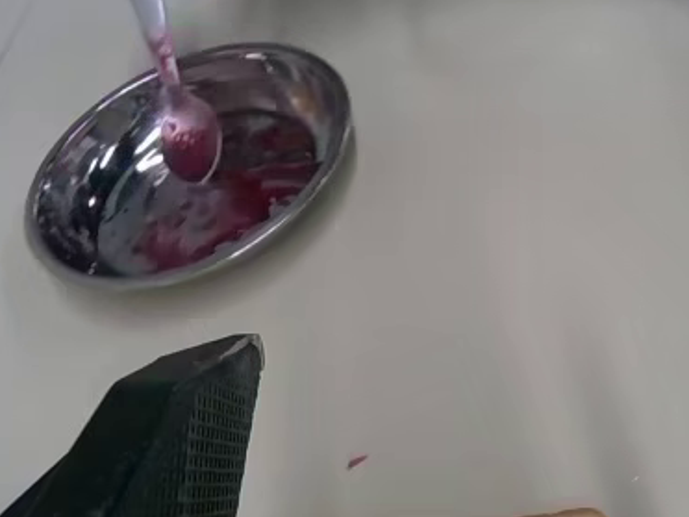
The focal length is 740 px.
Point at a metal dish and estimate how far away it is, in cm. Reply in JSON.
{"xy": [113, 223], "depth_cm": 30.8}
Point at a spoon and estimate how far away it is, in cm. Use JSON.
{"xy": [191, 139], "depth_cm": 31.7}
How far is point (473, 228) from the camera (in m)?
0.275
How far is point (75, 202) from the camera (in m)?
0.306
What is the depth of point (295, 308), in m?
0.270
